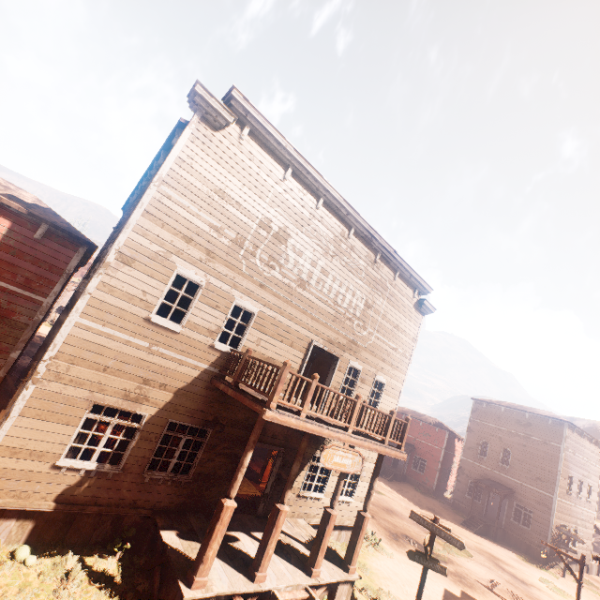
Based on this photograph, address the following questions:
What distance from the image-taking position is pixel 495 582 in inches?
634

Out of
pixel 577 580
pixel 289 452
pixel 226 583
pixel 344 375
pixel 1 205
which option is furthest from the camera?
pixel 577 580

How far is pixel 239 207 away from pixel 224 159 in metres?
1.47

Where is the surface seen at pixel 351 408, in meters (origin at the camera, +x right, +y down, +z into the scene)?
(1.45, 3.08, 8.52)

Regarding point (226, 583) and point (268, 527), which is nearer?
point (226, 583)

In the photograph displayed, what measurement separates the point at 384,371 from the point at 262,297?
7.71 meters

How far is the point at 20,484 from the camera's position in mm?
6625

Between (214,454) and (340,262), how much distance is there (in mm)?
8312

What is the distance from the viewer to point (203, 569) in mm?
6355

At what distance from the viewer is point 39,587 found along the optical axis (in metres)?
6.05

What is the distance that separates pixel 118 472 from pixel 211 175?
8.57 metres

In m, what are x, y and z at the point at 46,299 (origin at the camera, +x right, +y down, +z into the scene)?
(-7.61, -0.01, 9.01)

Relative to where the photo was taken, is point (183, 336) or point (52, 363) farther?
point (183, 336)

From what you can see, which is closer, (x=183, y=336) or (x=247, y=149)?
(x=183, y=336)

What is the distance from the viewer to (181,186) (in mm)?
8531

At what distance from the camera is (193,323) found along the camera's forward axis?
8.84 m

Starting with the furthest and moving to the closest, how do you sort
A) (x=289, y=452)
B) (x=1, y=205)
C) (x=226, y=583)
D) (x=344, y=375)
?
(x=344, y=375)
(x=289, y=452)
(x=1, y=205)
(x=226, y=583)

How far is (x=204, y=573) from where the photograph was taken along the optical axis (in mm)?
6371

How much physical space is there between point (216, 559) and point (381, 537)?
12.1m

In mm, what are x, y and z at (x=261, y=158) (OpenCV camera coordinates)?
(-1303, -4725, 10047)

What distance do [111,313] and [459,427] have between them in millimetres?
91623

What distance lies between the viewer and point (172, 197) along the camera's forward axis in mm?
8367

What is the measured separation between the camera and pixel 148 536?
7973 mm
